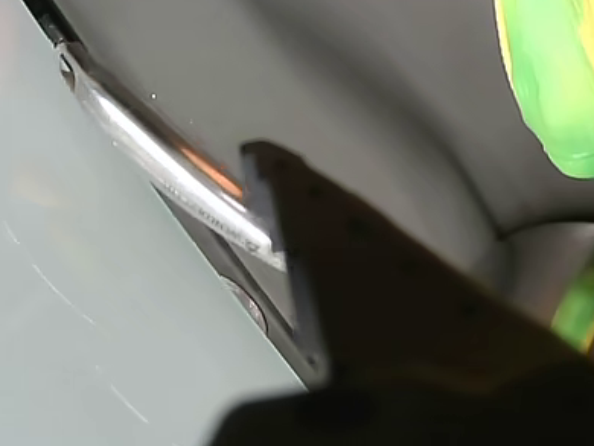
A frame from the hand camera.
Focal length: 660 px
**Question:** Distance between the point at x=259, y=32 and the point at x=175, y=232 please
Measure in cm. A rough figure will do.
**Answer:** 23

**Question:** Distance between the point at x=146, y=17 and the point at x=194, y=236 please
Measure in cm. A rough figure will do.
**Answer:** 19

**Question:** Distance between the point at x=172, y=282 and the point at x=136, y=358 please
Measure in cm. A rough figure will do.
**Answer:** 7

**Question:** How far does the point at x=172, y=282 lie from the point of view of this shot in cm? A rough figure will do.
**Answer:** 54

